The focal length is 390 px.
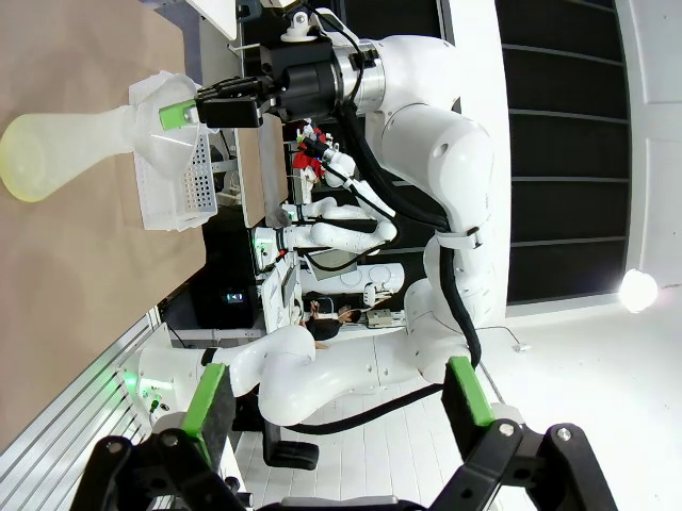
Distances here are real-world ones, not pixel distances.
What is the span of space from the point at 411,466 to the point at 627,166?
476.9 cm

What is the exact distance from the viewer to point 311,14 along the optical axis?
0.329 meters

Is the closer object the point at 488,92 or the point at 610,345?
the point at 610,345

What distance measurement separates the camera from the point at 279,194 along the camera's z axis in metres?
2.382

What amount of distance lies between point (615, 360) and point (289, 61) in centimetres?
423.3

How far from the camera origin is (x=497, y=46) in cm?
373.7

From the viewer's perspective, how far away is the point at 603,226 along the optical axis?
4.393 metres

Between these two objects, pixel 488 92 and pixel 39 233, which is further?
pixel 488 92

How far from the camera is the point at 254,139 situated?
188.9 cm

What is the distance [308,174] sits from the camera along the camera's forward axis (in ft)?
12.670

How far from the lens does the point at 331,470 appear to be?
2.426 meters

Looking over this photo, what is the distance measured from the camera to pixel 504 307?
4514mm

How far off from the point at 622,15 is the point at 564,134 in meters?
2.182

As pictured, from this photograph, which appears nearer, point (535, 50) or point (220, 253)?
point (220, 253)

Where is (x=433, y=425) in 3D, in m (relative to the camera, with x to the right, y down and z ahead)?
(0.723, 1.251, 2.737)

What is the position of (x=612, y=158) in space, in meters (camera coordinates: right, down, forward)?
(3.666, -1.415, 4.125)

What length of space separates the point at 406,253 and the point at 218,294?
2.626m
